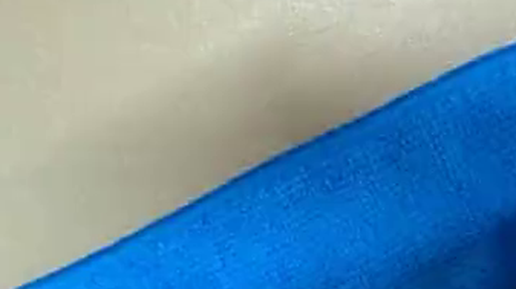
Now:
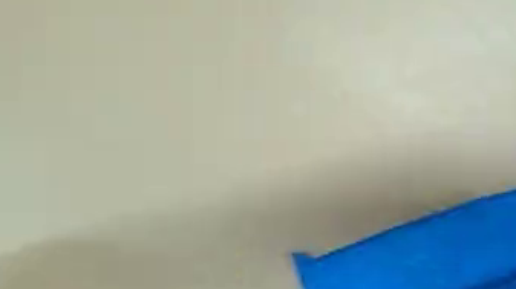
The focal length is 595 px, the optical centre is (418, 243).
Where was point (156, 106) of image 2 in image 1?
out of view
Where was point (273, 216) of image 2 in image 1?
out of view
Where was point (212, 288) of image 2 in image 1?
out of view
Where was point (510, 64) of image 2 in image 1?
[10, 86]
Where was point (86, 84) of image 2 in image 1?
out of view
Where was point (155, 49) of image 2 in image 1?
out of view
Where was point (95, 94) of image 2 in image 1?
out of view
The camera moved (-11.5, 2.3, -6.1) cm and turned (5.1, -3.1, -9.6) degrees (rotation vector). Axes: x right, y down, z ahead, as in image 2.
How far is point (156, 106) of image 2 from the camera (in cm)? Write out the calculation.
Same point in image 1: out of view, so can't triangulate
Estimated depth: about 21.6 cm
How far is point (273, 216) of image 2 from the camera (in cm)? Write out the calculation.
Same point in image 1: out of view, so can't triangulate
Estimated depth: about 22.2 cm
